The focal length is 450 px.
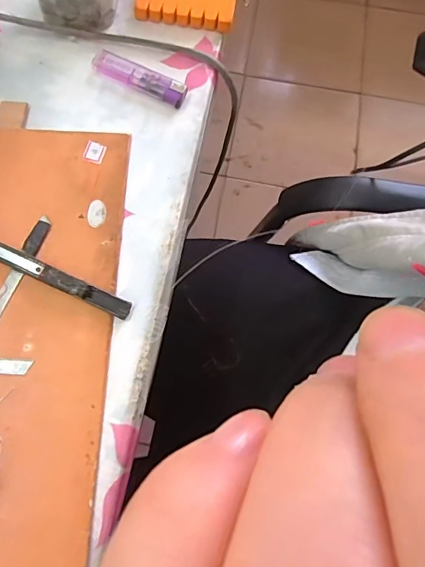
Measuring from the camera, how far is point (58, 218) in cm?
30.2

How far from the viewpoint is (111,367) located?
0.284 m

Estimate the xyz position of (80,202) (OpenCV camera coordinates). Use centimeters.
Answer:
(-9.3, -5.9, 30.6)

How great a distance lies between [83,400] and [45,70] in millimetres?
250

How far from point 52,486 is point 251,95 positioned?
1.048 m

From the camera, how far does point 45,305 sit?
0.944 feet

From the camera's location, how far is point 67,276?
11.16 inches

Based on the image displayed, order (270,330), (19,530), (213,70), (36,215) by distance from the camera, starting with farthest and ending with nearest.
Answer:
(270,330) → (213,70) → (36,215) → (19,530)

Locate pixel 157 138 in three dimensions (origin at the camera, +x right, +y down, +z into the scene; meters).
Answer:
(-0.042, -0.110, 0.324)

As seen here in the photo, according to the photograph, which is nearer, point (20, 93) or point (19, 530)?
point (19, 530)

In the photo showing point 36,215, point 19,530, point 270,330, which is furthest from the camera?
point 270,330

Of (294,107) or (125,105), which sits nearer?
(125,105)

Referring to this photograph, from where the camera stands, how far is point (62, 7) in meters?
0.317

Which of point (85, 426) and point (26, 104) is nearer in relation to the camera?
point (85, 426)

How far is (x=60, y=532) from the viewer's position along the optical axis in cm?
26.0

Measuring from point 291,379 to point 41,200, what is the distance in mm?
237

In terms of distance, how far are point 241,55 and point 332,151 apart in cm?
35.1

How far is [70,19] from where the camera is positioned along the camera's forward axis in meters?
0.329

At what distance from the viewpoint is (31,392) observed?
0.276 metres

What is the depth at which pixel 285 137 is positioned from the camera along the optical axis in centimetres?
108.8

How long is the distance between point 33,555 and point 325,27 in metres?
1.377

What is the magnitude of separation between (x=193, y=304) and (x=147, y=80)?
192 millimetres

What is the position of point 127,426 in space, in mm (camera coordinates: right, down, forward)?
(-53, 83, 280)
